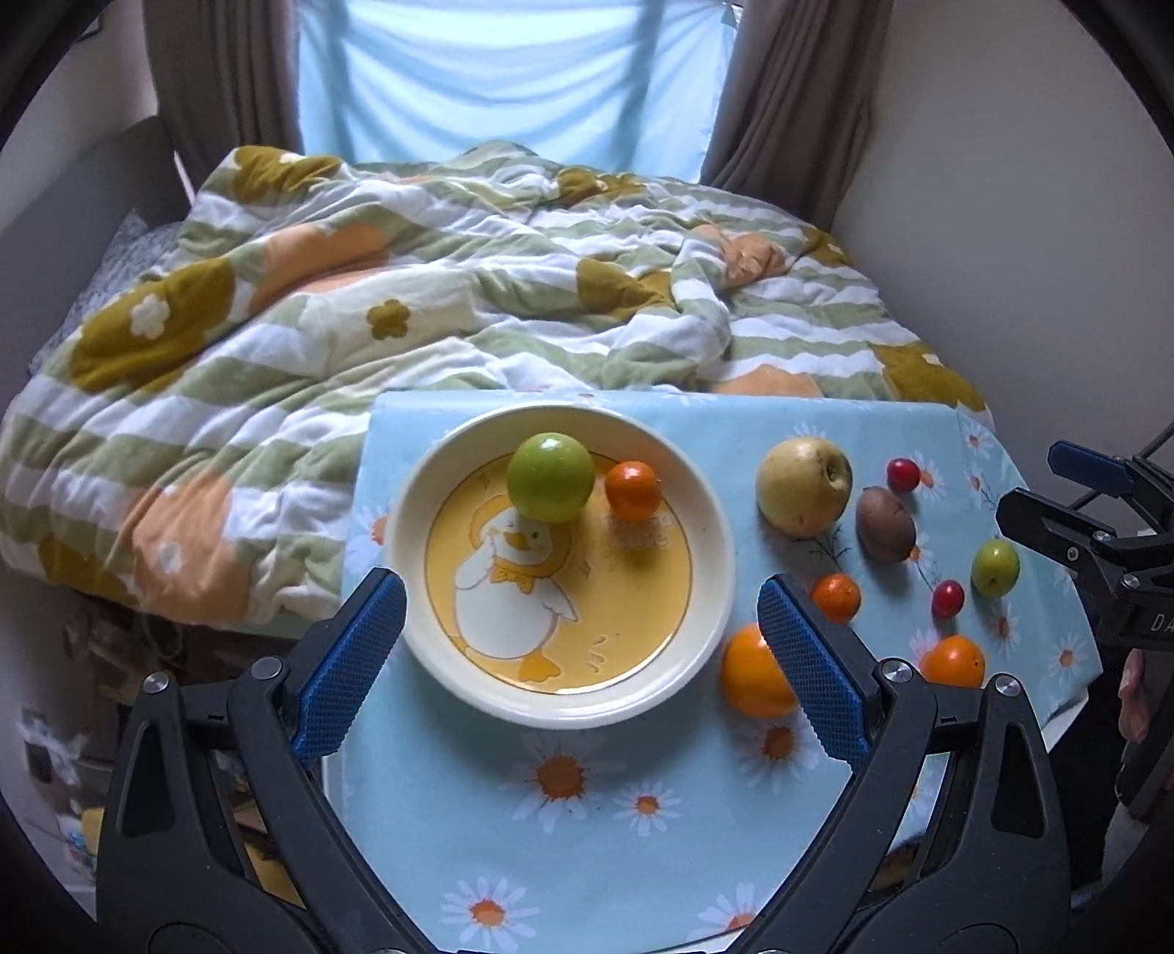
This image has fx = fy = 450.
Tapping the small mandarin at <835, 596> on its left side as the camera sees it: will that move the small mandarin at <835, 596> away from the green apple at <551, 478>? yes
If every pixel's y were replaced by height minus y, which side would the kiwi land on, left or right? right
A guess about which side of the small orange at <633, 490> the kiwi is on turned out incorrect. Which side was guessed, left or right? left
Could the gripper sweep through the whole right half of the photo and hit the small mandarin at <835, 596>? yes
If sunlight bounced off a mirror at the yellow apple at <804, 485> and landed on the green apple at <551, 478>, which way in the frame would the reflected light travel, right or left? left
